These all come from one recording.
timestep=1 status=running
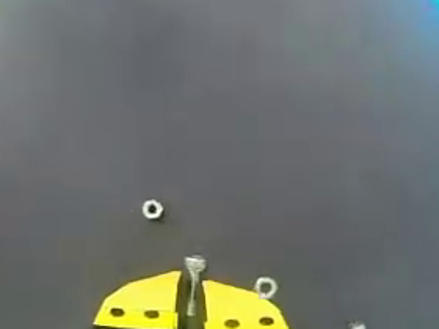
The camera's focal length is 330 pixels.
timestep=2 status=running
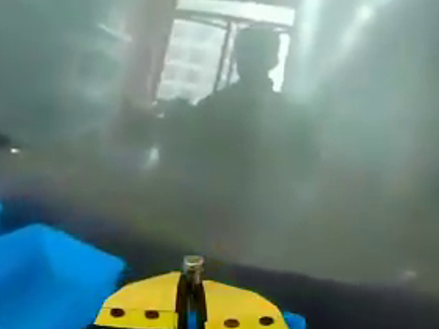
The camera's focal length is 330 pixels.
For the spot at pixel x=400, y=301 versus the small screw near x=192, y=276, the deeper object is the spot at pixel x=400, y=301.
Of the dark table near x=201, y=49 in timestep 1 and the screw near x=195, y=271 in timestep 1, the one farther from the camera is the dark table.
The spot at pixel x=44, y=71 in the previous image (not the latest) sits 6 inches from the camera.
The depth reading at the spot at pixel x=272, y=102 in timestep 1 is 6 inches.
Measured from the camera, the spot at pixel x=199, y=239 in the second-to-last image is 5 inches away.
